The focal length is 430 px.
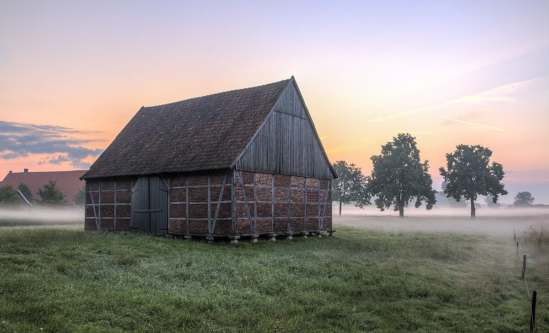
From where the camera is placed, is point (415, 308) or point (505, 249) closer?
point (415, 308)

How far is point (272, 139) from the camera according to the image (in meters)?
25.6

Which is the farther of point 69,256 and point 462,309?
point 69,256

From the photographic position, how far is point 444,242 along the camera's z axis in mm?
25828

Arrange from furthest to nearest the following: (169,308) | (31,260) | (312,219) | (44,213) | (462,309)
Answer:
(44,213) → (312,219) → (31,260) → (462,309) → (169,308)

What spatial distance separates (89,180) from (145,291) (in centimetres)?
2273

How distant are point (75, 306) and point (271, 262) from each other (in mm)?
8413

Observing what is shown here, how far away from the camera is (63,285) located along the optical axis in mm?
11125

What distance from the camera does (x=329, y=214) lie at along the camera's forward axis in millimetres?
30375

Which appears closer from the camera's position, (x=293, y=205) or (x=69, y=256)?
(x=69, y=256)

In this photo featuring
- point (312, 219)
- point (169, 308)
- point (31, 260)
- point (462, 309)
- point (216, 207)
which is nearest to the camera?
point (169, 308)

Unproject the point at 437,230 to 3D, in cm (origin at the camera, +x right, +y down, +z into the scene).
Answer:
(1456, 569, 3878)

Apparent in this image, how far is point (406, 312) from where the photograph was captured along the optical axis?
1116cm

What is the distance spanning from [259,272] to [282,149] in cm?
1263

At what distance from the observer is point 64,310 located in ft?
30.4

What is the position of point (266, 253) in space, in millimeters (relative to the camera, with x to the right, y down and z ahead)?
(-342, 3962, 19641)

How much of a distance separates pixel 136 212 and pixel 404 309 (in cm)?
2026

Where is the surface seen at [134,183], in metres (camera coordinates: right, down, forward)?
(-9.03, 1.09, 28.00)

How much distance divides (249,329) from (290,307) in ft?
6.39

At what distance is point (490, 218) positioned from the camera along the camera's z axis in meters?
65.6

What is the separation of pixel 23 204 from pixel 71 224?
29198 millimetres

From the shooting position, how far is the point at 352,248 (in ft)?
74.2

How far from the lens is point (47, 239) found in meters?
18.9
